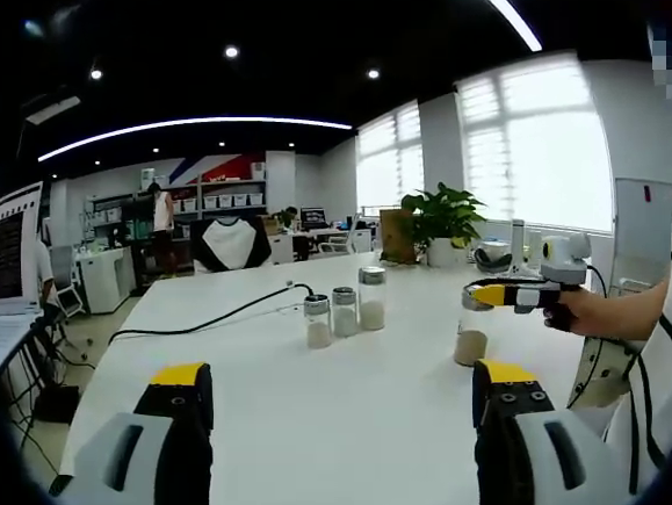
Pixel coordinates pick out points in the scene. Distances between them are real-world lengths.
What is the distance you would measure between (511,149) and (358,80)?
7.453 ft

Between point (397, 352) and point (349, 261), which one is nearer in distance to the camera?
point (397, 352)

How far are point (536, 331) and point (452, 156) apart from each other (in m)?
2.666

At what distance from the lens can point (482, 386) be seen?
77mm

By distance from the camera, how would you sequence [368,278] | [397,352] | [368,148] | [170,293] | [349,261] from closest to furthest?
[397,352]
[368,278]
[170,293]
[349,261]
[368,148]

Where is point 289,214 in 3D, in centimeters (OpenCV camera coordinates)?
(-63.7, -52.6, 328.6)

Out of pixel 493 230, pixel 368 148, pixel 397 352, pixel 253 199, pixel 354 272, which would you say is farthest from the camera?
pixel 253 199

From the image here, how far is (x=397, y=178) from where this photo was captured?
3.490 meters

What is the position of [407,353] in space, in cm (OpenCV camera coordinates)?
(12.0, 17.0, 37.4)

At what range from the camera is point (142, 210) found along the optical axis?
2.755 metres

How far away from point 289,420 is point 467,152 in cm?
293.2

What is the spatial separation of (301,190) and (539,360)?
5.503m

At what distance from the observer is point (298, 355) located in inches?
15.20

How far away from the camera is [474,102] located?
2.065 meters

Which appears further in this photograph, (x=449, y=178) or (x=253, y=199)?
(x=253, y=199)

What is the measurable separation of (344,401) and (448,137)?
3.015 meters

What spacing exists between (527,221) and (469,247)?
5.037ft

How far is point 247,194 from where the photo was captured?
4735 millimetres

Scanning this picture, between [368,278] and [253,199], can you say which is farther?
[253,199]

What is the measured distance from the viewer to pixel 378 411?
0.248 metres

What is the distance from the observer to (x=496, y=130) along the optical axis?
6.340 feet

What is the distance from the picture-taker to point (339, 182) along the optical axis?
495.3 cm

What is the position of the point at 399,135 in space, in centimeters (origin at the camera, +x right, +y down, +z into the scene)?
(94.8, -177.6, 330.2)
